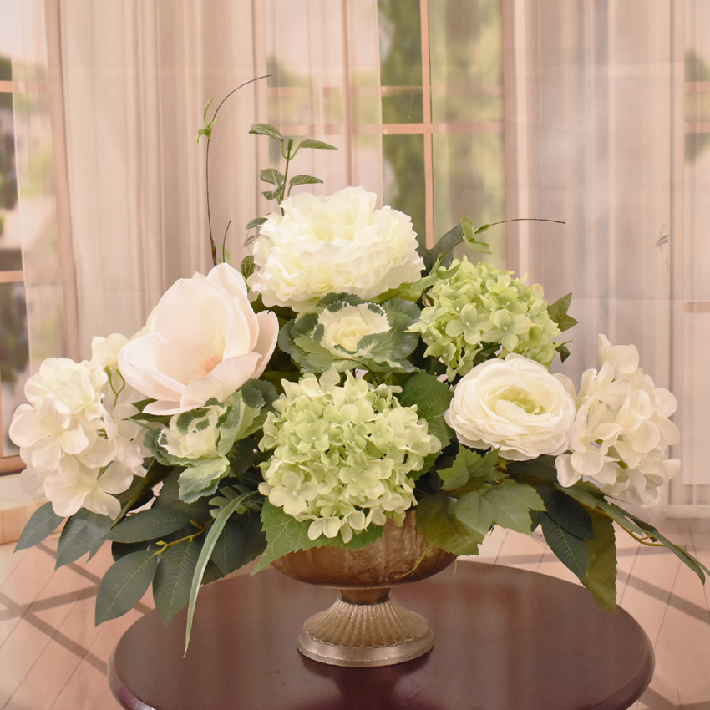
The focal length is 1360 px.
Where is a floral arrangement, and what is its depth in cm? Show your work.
Pixel: (341, 410)
Opposite edges: (10, 430), (671, 395)
Size in pixels = sqrt((671 - 10)^2 + (430 - 395)^2) = 662 px
True size ≈ 56.9 cm
Depth = focal length * true size / size in pixels = 1360 * 56.9 / 662 = 116.9 cm
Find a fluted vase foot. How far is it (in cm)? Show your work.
Pixel: (365, 631)
Opposite edges: (300, 634), (430, 629)
Size in pixels = sqrt((430 - 300)^2 + (634 - 629)^2) = 130 px
True size ≈ 12.6 cm
Depth = focal length * true size / size in pixels = 1360 * 12.6 / 130 = 131.8 cm
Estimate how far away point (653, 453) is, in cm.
117.8
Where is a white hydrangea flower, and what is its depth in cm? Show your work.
Pixel: (79, 432)
Opposite edges: (73, 514), (94, 338)
Size in pixels = sqrt((94 - 73)^2 + (514 - 338)^2) = 177 px
True size ≈ 15.3 cm
Depth = focal length * true size / size in pixels = 1360 * 15.3 / 177 = 117.6 cm
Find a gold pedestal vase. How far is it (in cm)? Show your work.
Pixel: (367, 597)
Opposite edges: (314, 659), (423, 535)
Size in pixels = sqrt((423 - 314)^2 + (659 - 535)^2) = 165 px
True size ≈ 15.7 cm
Depth = focal length * true size / size in pixels = 1360 * 15.7 / 165 = 129.4 cm
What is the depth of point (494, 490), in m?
1.142
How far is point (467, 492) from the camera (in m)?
1.161
